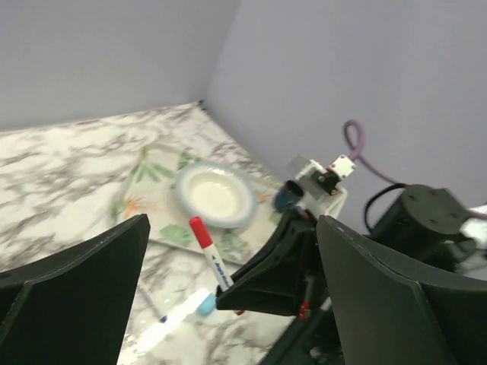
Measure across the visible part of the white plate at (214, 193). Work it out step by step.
Actual size ~ 20.5 cm
Edge pixels: (178, 174), (253, 214)
Size in the image = sqrt((253 - 178)**2 + (214 - 174)**2) = 85 px
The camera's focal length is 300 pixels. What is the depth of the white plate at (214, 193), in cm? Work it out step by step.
Depth = focal length * actual size / size in the image = 300 * 20.5 / 85 = 72.4 cm
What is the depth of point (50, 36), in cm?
59.3
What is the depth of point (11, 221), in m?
0.533
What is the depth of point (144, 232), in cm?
14.4
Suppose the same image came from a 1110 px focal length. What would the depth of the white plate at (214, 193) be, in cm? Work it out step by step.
Depth = focal length * actual size / size in the image = 1110 * 20.5 / 85 = 267.7 cm
